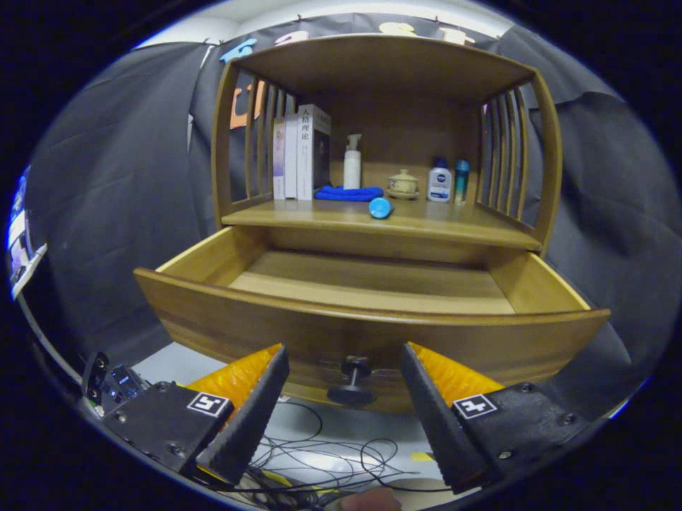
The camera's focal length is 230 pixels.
What's the camera's distance to point [187, 320], in centimeters? A rough figure will do. Return JSON.
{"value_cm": 18}
What's the distance to point [533, 230] from the camera position, in centimeters? A rough figure will do. Return JSON.
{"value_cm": 27}
what's the real distance point [187, 320] to point [318, 245]
Report lengths in centimeters. A rough figure will do. Return JSON.
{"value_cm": 34}
What's the camera depth reading for point [499, 226], in centimeters? A rough figure will do. Return JSON.
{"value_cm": 33}
From where this photo was taken, how far away is point [318, 245], in centimeters? A rough figure will do. Return JSON.
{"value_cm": 49}
